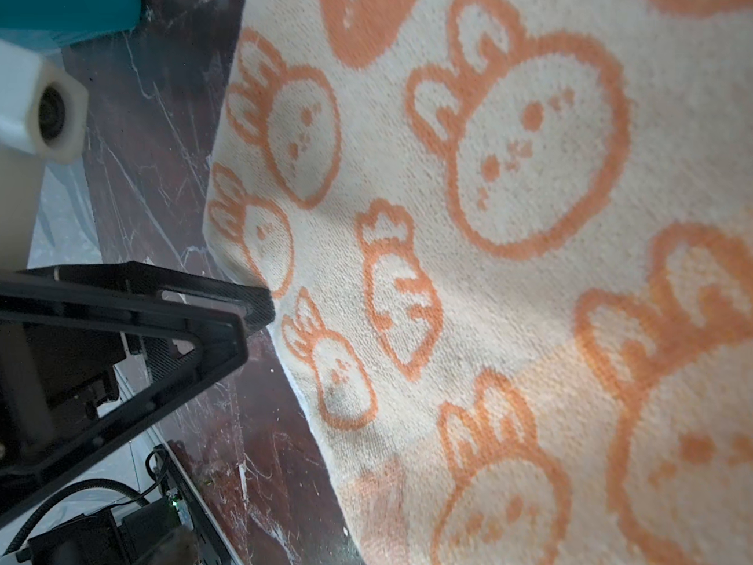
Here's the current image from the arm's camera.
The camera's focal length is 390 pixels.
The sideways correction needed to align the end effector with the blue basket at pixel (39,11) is 0.184 meters left.
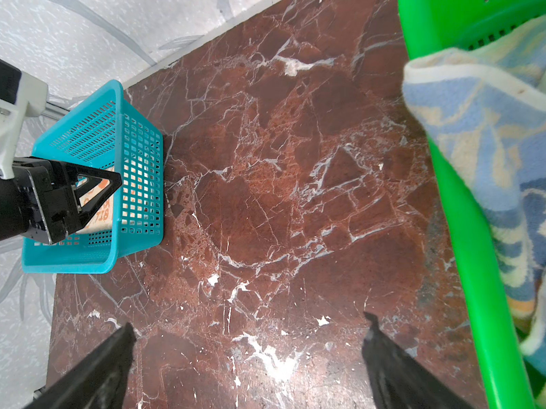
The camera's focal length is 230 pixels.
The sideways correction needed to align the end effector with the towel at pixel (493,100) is 0.121 meters right.
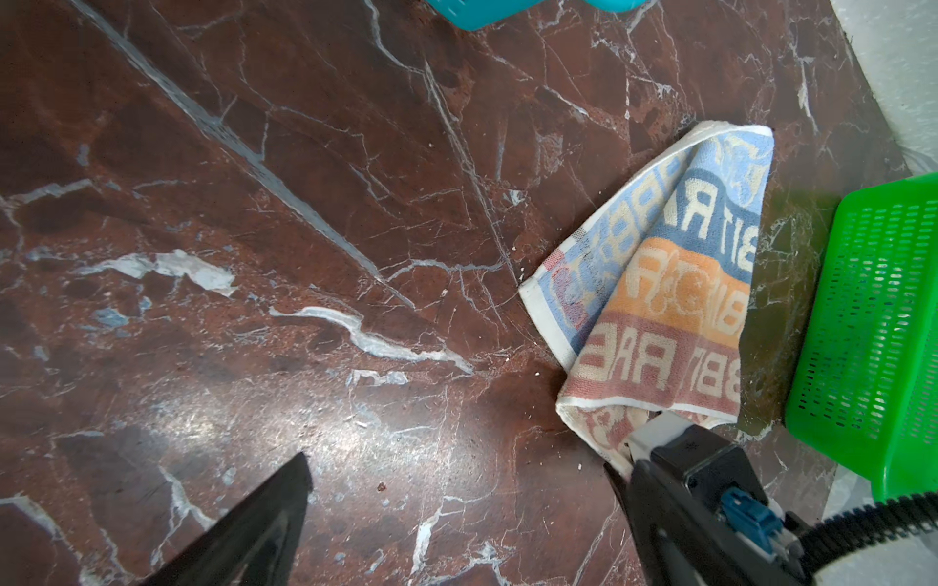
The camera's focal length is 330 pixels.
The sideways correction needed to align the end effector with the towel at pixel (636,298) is 0.138 meters right.
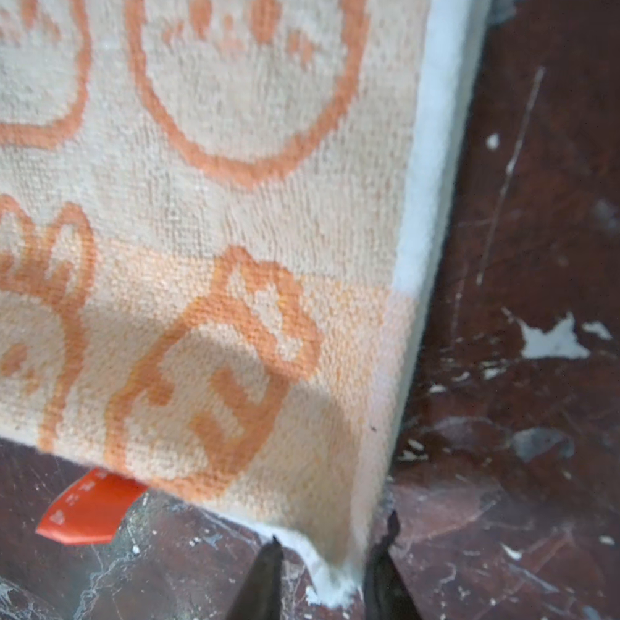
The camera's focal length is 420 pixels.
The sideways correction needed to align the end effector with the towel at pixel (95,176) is 0.049 meters left.
